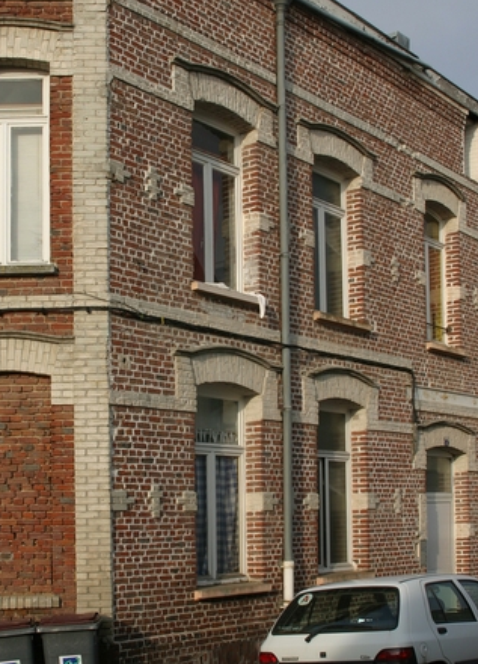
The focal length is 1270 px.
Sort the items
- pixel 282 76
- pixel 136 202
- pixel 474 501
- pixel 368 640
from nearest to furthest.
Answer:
pixel 368 640
pixel 136 202
pixel 282 76
pixel 474 501

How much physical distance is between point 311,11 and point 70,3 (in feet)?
15.2

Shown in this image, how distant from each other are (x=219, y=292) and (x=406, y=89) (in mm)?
6534

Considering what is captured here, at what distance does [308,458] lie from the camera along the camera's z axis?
16379mm

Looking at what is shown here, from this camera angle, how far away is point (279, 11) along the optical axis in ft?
53.7

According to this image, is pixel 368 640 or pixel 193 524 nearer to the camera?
pixel 368 640

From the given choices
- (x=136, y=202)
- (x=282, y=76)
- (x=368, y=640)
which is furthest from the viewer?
(x=282, y=76)

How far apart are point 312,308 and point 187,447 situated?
3.32 meters

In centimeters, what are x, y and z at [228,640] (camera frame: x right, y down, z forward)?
(-12, 349, 1458)

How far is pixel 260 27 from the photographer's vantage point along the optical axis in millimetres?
16191

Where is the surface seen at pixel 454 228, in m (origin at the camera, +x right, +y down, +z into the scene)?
(3.58, -1.71, 21.03)

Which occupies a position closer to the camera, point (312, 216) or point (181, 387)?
point (181, 387)

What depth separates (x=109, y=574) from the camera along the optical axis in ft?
42.4

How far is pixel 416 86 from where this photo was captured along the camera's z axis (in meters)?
20.0

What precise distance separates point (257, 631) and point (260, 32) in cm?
744

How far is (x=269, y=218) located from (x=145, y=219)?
258 centimetres

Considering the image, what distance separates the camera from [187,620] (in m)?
14.0

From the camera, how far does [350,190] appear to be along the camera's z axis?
18.2 meters

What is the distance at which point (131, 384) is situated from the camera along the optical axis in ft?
44.1

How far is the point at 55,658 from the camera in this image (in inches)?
473

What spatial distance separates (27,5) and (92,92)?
47.8 inches

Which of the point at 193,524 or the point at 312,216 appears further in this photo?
the point at 312,216

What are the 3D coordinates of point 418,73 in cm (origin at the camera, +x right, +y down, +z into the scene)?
(283, -408, 1988)
